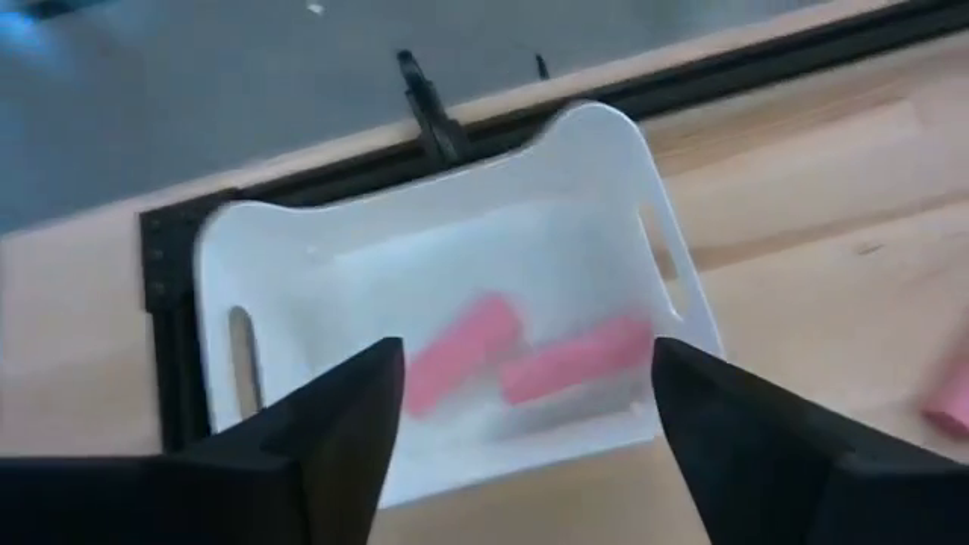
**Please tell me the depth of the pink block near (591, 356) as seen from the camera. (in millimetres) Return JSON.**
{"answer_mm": 261}

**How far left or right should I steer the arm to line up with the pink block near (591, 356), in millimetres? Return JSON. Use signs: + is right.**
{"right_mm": 44}

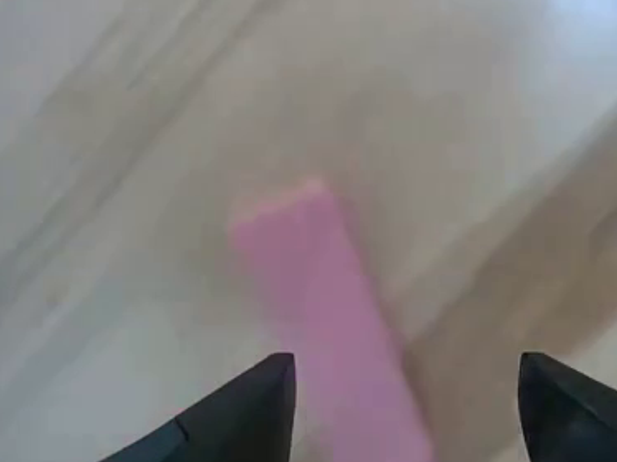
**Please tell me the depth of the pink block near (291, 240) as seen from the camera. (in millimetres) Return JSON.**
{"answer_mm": 128}

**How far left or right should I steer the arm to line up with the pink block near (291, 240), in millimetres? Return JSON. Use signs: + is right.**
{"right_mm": -27}

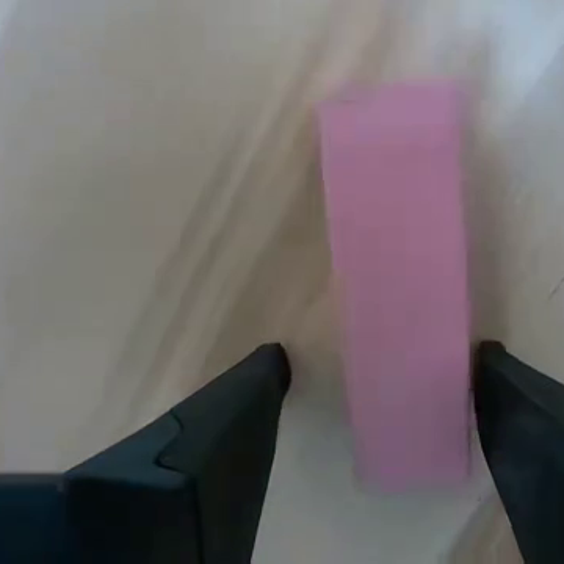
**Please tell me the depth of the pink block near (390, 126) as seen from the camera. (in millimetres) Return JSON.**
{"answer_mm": 80}

